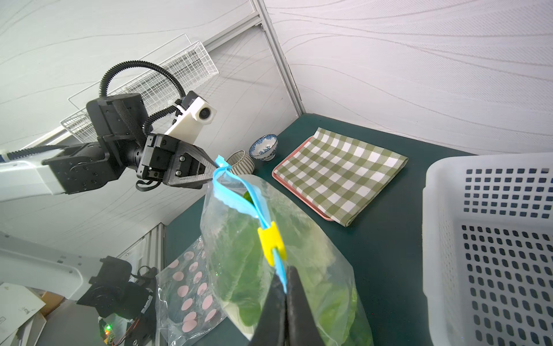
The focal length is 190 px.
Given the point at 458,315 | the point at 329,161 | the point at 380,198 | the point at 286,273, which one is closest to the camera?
the point at 286,273

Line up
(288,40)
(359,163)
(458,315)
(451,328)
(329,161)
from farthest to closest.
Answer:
(288,40)
(329,161)
(359,163)
(458,315)
(451,328)

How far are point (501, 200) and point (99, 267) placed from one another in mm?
746

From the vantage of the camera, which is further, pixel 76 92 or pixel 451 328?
pixel 76 92

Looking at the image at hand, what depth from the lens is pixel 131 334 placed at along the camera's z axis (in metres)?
0.433

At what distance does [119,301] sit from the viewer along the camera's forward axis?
42.7 centimetres

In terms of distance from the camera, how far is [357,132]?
25.19 inches

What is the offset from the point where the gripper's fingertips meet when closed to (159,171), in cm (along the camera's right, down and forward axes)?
(-18.1, -4.8, 18.9)

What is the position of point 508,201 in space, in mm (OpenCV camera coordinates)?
(339, 45, 289)

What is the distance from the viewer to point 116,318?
467 mm

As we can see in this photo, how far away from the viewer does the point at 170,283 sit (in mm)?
509

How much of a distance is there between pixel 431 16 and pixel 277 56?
0.535 meters

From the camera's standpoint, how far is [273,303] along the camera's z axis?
0.241ft

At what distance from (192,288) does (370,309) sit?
0.402 metres

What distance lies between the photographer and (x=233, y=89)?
29.28 inches

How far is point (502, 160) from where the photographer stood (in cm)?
27.2

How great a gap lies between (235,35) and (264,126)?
32.4 cm

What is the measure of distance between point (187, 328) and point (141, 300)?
0.160 m

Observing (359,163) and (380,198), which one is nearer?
(380,198)

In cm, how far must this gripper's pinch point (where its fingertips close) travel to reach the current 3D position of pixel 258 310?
3.9

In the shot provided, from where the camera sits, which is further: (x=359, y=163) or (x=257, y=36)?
(x=257, y=36)

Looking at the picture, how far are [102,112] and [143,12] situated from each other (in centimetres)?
45.9

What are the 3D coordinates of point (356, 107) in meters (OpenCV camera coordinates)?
(0.238, -0.186, 0.625)

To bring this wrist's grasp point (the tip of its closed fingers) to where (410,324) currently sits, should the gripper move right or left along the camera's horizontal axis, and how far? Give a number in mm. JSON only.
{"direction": "right", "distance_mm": 183}

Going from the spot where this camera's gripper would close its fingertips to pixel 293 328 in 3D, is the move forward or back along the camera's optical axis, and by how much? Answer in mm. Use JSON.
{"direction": "back", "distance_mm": 34}

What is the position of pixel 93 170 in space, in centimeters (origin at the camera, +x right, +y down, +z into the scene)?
(-28.6, 0.2, 29.2)

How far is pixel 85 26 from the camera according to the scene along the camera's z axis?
510 mm
